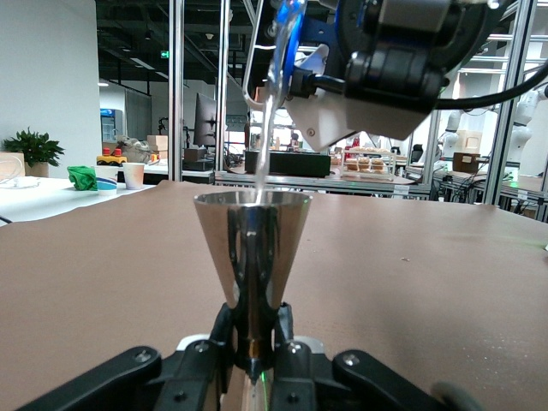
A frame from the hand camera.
How far does point (20, 179) lie from the point of view of this shot? Roughly is fine. Say it as you would aloud.
Answer:
one hundred eight centimetres
Estimate the distance from the camera to point (176, 104). Roughly is fine. Say it as you would aloud.
Answer:
one hundred nineteen centimetres
Estimate the distance from the camera to point (426, 179). Roughly is fine. Say it as you would aloud.
Answer:
one hundred eighty-three centimetres
Does the gap between the lens and point (311, 175) exceed 400 centimetres? (Y/N)
Answer:
N
Depth reading at point (372, 290)? Roughly is fine. Say it as you would aloud.
Answer:
forty-one centimetres
At what distance from the camera does point (504, 145) appear? Roughly is fine. Say it as you would aloud.
Answer:
one hundred fourteen centimetres
What is the distance between the camera and point (101, 398)? Roughly is fine. Say it as you would aloud.
Answer:
nine centimetres
